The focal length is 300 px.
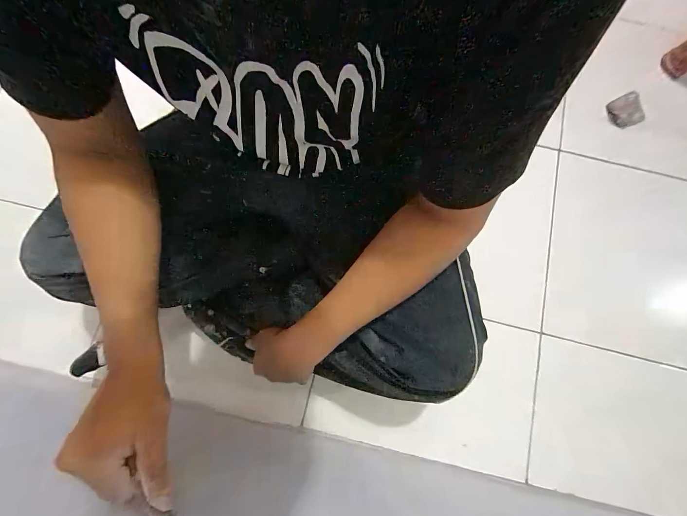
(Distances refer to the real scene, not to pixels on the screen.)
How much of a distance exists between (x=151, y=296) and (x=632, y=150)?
5.095ft

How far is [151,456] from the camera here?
0.270 metres

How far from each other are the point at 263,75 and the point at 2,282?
0.666 m

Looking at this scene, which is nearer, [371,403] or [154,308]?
[154,308]

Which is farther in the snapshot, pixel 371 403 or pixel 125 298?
pixel 371 403

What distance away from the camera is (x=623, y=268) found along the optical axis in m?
1.185

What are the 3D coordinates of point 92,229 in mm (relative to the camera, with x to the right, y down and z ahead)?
(-272, -31, 327)

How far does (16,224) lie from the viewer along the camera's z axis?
59.4 centimetres

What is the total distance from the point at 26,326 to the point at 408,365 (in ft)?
2.308

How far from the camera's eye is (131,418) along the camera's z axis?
27.5 cm

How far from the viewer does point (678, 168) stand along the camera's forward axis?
0.891 m

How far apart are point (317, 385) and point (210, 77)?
508mm

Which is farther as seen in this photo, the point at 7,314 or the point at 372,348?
the point at 7,314

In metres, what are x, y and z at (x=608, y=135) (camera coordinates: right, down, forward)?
(1.078, -0.500, 1.230)

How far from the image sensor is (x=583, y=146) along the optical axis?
1.303 meters

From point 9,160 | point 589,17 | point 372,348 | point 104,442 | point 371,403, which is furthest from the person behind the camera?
point 9,160

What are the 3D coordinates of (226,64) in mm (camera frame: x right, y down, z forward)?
(-102, -169, 264)

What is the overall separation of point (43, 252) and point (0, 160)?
43.4 centimetres

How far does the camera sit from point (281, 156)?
38.0 centimetres

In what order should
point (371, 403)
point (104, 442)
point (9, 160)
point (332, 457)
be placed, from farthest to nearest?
1. point (332, 457)
2. point (9, 160)
3. point (371, 403)
4. point (104, 442)

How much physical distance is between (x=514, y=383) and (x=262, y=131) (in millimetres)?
633

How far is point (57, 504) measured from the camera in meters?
0.565

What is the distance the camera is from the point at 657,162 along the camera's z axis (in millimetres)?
995
